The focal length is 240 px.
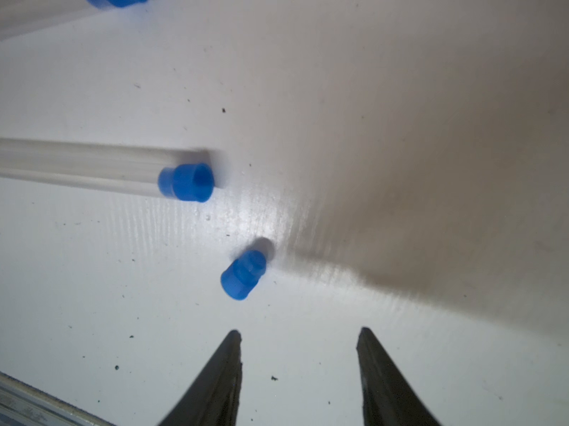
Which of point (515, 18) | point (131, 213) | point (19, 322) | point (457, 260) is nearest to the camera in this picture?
point (515, 18)

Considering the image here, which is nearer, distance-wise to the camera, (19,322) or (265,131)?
(265,131)

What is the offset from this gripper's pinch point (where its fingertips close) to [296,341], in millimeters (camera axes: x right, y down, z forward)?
(2, 18, 39)

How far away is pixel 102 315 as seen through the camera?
165 millimetres

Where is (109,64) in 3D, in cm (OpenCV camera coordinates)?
(-7.6, -6.0, 10.6)

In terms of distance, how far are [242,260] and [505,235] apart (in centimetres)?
11.3

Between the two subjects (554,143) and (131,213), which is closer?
(554,143)

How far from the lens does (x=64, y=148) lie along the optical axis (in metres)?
0.126

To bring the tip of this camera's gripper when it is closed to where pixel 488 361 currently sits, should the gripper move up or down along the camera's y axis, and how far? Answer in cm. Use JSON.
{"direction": "down", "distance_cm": 1.8}

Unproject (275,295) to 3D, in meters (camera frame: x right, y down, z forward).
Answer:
(-0.004, 0.041, 0.128)

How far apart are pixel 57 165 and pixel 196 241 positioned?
83 mm

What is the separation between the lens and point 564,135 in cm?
7.8

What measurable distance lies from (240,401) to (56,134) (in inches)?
7.12

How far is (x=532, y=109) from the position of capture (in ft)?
0.257

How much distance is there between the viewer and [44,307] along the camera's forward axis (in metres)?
0.176

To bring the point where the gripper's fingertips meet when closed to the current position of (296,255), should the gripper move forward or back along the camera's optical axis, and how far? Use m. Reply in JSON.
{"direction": "forward", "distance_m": 0.022}

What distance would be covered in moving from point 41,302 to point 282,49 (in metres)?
0.222

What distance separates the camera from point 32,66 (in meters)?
0.114

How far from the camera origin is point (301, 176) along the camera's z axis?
0.341 ft

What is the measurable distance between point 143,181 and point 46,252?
0.094 m

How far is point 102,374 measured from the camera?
18.9cm

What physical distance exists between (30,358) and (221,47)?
10.71 inches

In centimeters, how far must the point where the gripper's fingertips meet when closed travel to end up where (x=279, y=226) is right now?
4.7

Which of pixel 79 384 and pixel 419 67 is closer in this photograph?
pixel 419 67

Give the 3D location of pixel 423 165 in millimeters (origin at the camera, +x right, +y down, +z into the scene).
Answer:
(55, -18, 92)

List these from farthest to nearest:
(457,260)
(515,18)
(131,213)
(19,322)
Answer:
(19,322)
(131,213)
(457,260)
(515,18)

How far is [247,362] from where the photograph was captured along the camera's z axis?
0.491ft
